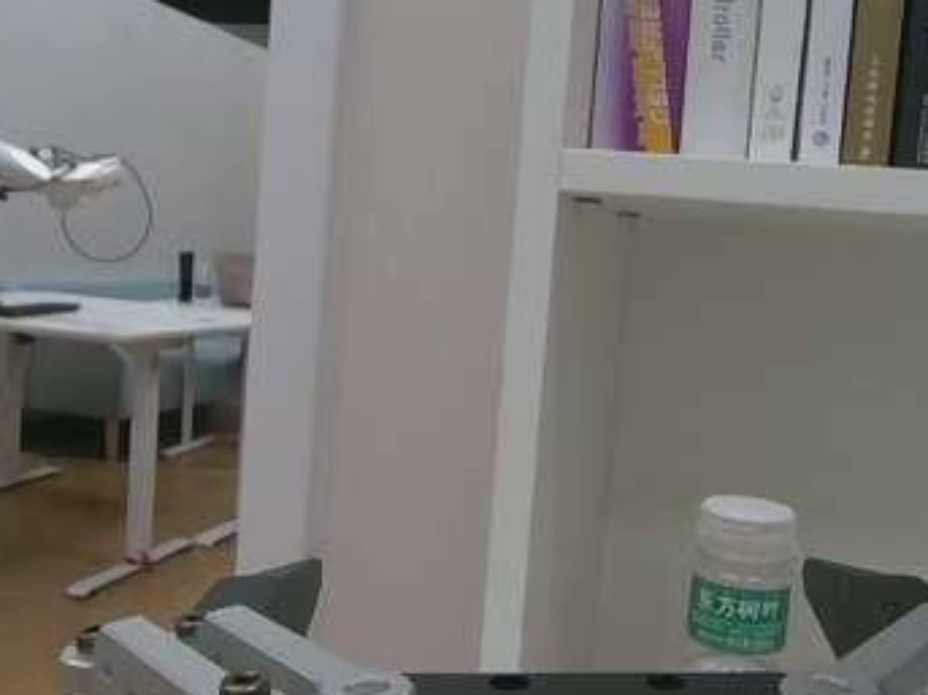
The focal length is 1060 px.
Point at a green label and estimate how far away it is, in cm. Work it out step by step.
Pixel: (742, 620)
Edges: (689, 611), (786, 624)
Size in pixels = √((786 - 689)² + (624 - 611)²) = 98 px
Actual size ≈ 3.9 cm
Depth = focal length × actual size / size in pixels = 1060 × 3.9 / 98 = 42.2 cm
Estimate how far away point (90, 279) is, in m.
4.801
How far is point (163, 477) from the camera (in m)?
4.151
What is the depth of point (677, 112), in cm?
49.5
